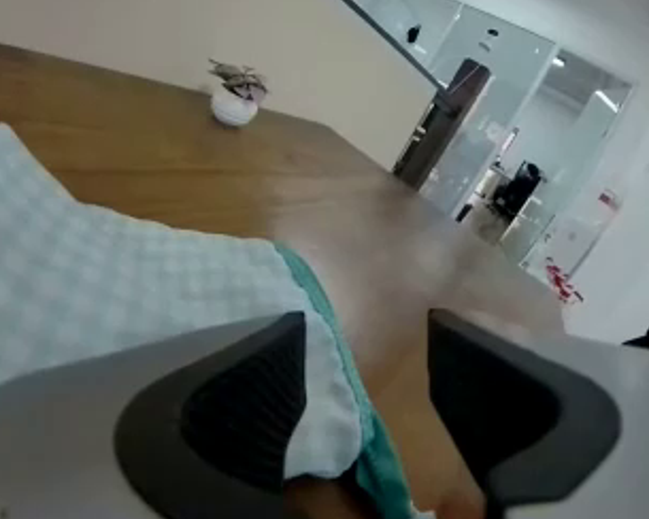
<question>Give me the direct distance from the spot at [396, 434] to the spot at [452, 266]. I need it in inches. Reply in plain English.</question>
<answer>Straight line: 10.2 inches.</answer>
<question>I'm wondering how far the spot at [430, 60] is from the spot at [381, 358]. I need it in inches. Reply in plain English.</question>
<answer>About 153.0 inches apart.</answer>
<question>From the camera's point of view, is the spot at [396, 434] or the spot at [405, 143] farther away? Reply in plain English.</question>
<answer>It's the spot at [405, 143].</answer>
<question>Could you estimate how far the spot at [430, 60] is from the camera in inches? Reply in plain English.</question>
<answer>121.3 inches or so.</answer>
